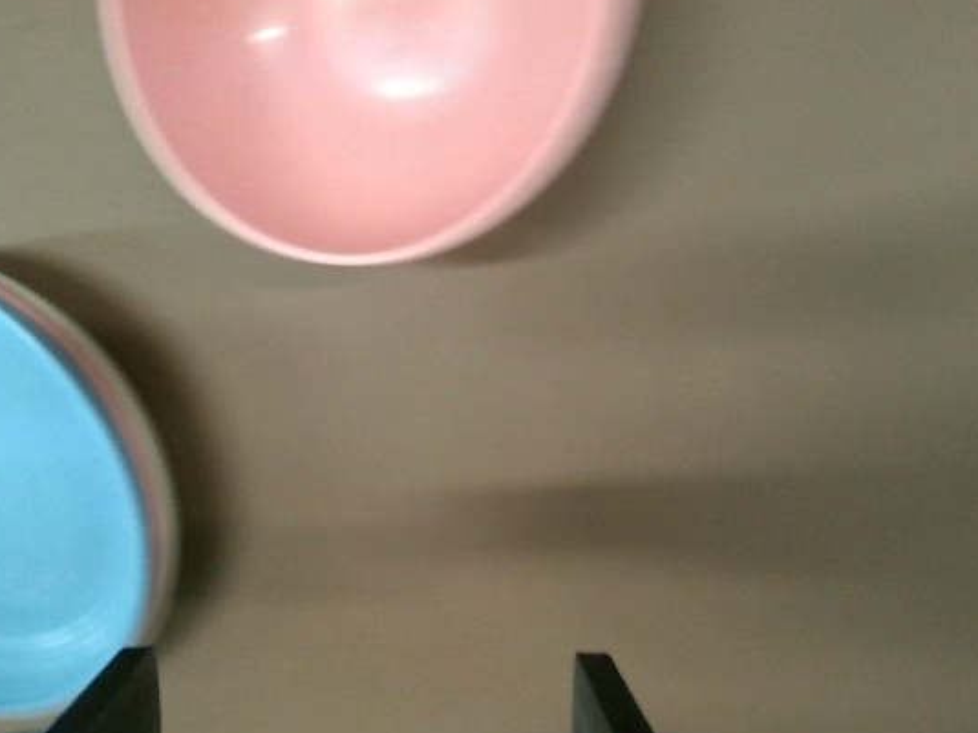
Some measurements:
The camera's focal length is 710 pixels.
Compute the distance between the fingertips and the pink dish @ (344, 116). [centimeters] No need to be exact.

17 centimetres

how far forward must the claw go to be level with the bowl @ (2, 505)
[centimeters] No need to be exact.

14 centimetres

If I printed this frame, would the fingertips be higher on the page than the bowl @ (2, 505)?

no

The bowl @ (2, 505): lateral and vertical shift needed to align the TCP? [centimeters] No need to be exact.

left by 17 centimetres, up by 0 centimetres

